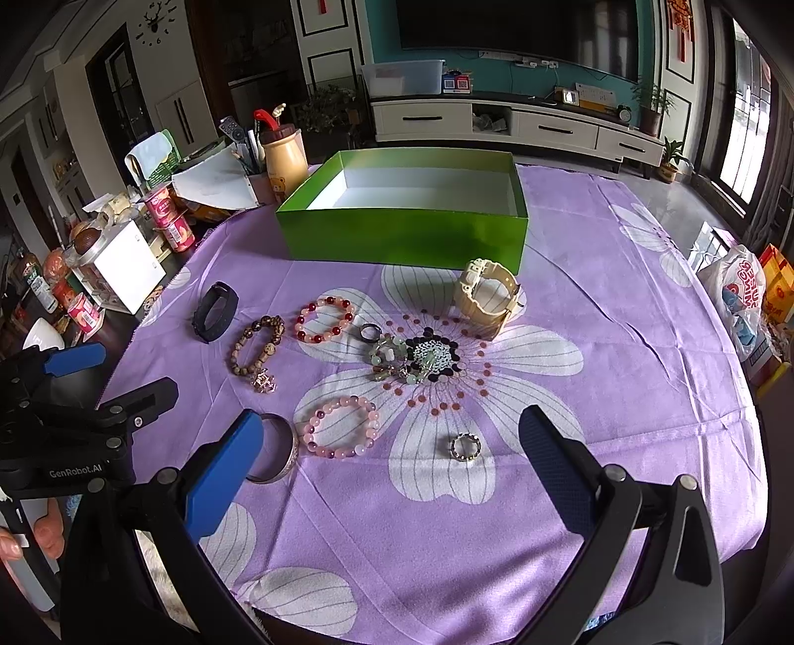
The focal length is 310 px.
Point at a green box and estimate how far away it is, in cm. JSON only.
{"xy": [384, 189], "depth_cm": 46.9}
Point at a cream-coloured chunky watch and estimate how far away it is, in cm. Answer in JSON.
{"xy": [478, 269], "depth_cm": 26.5}
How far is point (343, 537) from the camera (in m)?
0.169
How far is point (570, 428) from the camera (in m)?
0.197
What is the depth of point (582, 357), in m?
0.236
